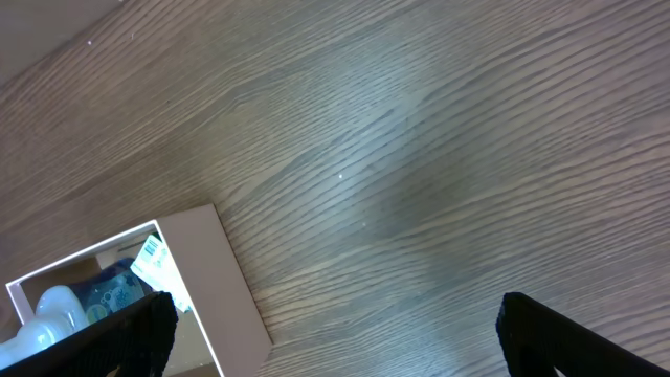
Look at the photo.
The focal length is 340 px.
For this image, is the spot at 73,191 less than 56 centimetres away from the camera?
Options: Yes | No
Yes

is the spot at 95,311 more distant from the lens than the spot at 170,126
Options: No | Yes
No

Please compute the straight-line distance between the spot at 230,34 and the spot at 170,126.
Options: 6.4 centimetres | 12.9 centimetres
12.9 centimetres

depth from camera for the spot at 392,162
Options: 79.9 centimetres | 53.7 centimetres | 36.1 centimetres | 24.2 centimetres
36.1 centimetres

Does the spot at 92,30 fall at a range of less than 30 centimetres from the camera?
Options: Yes | No
No

